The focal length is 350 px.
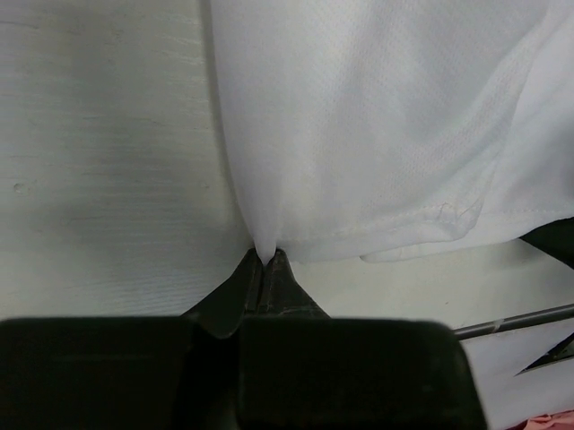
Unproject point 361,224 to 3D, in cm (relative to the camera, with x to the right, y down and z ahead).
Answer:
(3.5, 0.3, 15.1)

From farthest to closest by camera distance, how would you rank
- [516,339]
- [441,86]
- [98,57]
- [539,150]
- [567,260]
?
[516,339]
[567,260]
[539,150]
[441,86]
[98,57]

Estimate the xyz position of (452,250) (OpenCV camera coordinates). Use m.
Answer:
(0.093, 0.017, 0.189)

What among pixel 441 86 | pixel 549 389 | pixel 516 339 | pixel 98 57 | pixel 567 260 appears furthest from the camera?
pixel 549 389

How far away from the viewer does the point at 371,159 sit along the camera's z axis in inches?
5.30

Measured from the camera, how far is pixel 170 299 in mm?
153

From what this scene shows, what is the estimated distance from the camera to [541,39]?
0.417 ft

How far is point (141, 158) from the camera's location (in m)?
0.111

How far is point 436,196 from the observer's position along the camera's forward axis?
0.153m

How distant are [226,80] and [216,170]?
3.1cm

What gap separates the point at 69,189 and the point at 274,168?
0.219ft

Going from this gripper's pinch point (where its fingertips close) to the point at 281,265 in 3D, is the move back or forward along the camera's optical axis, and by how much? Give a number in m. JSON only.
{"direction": "back", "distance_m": 0.029}

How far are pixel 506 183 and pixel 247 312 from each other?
0.155m

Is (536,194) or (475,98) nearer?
(475,98)

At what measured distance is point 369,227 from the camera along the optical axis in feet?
0.501

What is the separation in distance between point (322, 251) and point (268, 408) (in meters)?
0.126

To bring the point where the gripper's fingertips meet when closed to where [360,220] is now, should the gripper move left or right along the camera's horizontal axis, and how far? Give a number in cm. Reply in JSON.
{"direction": "right", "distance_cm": 3.9}

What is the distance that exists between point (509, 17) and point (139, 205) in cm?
14.1

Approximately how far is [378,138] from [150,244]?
0.309ft

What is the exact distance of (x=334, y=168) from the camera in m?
0.133

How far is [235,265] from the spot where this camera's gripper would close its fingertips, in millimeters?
15

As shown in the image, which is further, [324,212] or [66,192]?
[324,212]

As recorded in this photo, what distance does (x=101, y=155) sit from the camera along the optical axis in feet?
0.349

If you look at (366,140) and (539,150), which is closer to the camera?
(366,140)

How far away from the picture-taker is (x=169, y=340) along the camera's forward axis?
35mm

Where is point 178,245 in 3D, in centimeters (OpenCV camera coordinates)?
(-3.9, 1.1, 13.6)

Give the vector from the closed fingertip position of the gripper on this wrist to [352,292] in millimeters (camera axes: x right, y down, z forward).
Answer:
(45, 24, 44)
